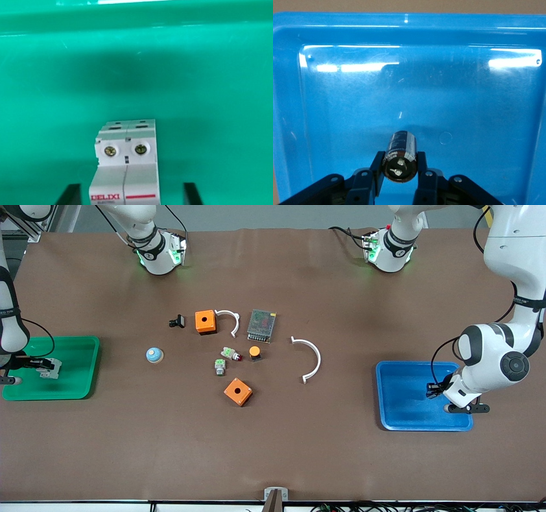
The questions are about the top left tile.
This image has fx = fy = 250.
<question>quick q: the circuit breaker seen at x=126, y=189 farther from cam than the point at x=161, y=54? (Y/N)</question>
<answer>N</answer>
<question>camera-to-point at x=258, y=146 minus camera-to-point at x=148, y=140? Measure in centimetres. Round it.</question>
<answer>4 cm</answer>
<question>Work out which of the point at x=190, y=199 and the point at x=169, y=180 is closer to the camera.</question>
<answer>the point at x=190, y=199</answer>
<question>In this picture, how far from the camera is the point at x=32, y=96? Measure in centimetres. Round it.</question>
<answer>19 cm</answer>
